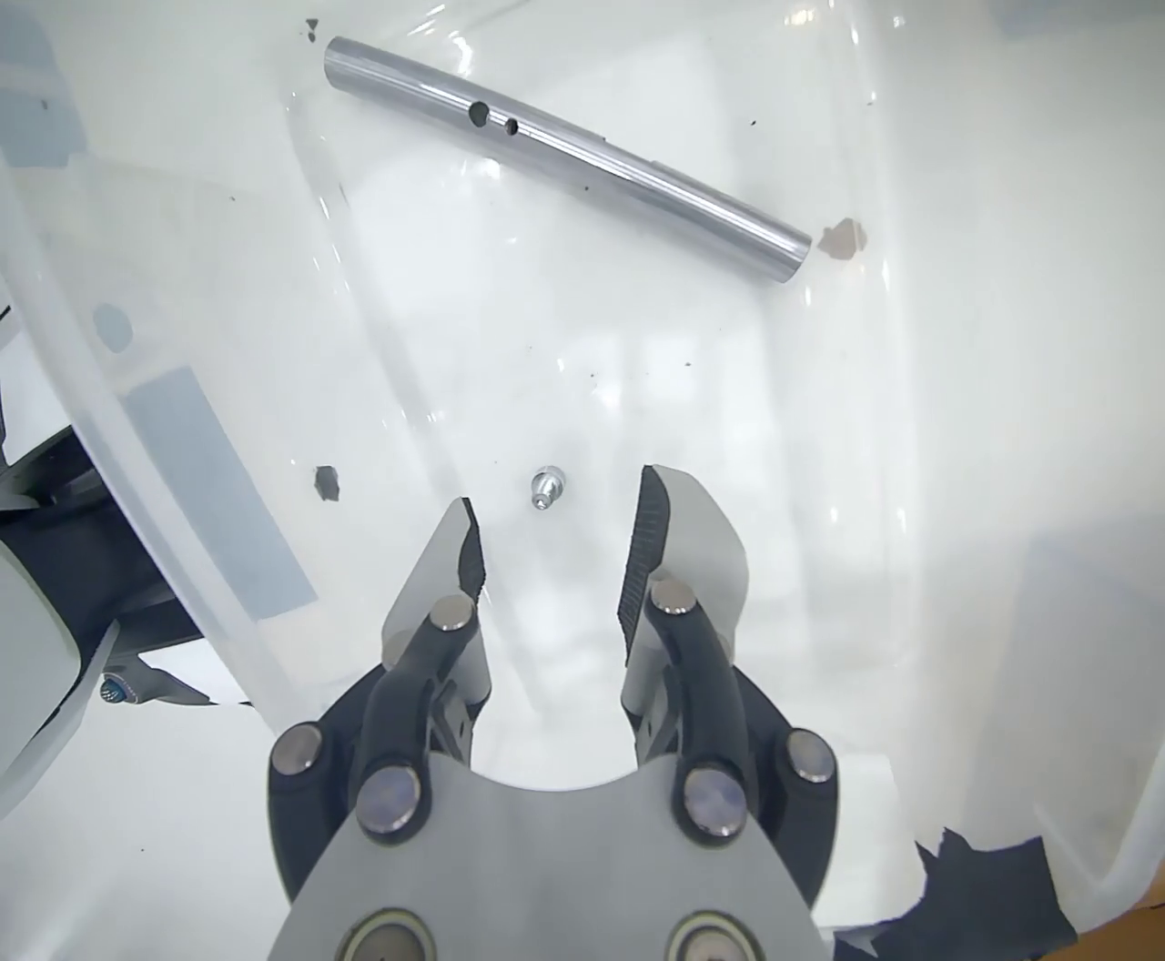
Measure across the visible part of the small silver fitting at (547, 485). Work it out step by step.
Real span ~ 1.9 cm
Opposite edges: (539, 510), (554, 466)
Span in pixels = sqrt((554 - 539)**2 + (510 - 466)**2) = 46 px
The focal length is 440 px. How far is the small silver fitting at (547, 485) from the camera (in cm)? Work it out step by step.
Distance = focal length * real span / span in pixels = 440 * 1.9 / 46 = 18.2 cm
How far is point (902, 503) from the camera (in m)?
0.162
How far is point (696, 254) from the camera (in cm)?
14.1
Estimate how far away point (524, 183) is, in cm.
13.9
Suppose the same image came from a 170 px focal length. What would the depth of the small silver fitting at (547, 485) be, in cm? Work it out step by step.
Distance = focal length * real span / span in pixels = 170 * 1.9 / 46 = 7.0 cm
